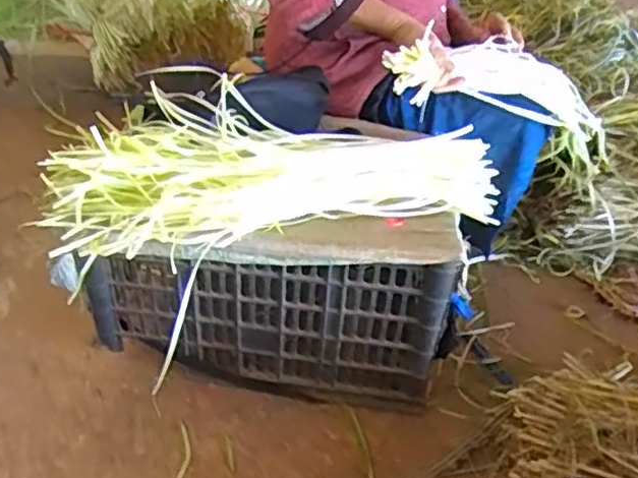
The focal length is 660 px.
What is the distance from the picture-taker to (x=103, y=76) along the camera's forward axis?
4.850 ft

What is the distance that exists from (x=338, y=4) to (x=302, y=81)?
12.1 centimetres

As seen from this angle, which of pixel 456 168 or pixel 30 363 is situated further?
pixel 30 363

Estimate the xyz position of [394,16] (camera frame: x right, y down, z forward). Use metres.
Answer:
(0.104, -0.309, 0.924)

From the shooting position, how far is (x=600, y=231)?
4.153 ft

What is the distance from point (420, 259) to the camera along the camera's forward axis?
2.633 feet

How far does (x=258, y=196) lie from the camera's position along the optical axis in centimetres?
82.3

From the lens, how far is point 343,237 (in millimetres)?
831

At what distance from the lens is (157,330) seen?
0.97 metres

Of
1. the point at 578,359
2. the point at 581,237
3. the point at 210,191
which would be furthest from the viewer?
the point at 581,237

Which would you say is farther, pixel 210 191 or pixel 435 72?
pixel 435 72

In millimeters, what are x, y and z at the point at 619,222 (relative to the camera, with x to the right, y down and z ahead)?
(564, -31, 1262)

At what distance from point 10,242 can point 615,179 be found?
3.767ft

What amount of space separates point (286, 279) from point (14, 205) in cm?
74.2

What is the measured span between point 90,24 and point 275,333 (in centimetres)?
86.9

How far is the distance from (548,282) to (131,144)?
0.82 m

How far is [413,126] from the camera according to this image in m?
1.09

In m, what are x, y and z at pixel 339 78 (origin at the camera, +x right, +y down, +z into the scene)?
(0.034, -0.275, 1.140)

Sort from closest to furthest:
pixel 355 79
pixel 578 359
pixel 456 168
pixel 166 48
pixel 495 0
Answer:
pixel 456 168
pixel 578 359
pixel 355 79
pixel 166 48
pixel 495 0

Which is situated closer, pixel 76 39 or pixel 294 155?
pixel 294 155

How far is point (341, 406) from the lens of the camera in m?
0.97

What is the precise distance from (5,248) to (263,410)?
614 millimetres

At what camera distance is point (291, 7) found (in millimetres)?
1013
